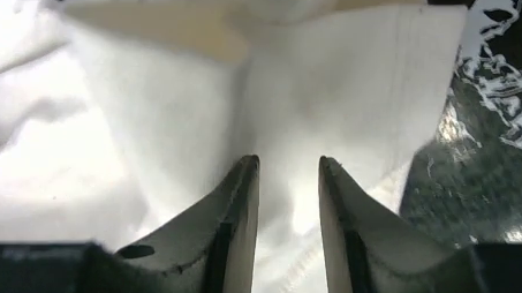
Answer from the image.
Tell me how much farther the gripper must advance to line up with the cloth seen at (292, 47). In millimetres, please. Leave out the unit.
28
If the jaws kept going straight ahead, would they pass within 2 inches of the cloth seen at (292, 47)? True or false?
True
